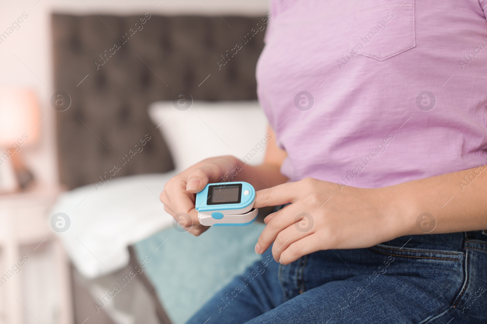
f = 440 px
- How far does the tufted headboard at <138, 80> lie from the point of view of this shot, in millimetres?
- I'd say 1707 mm.
